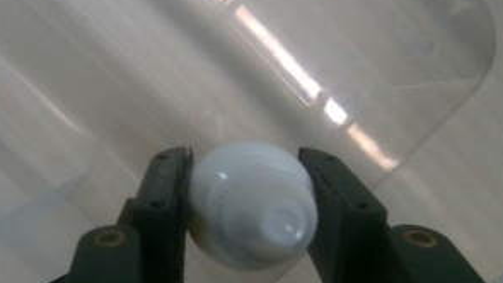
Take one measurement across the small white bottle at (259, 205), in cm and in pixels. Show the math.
Real size ~ 2.8 cm
Edges: (191, 205), (316, 205)
Size in pixels = 316 - 191 = 125 px
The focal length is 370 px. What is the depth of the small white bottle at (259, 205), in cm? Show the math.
Depth = focal length * real size / size in pixels = 370 * 2.8 / 125 = 8.3 cm
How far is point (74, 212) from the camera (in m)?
0.16
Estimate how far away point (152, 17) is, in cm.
14.8
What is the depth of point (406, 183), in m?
0.16
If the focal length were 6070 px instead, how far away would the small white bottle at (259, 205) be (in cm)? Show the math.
Depth = focal length * real size / size in pixels = 6070 * 2.8 / 125 = 136.0 cm
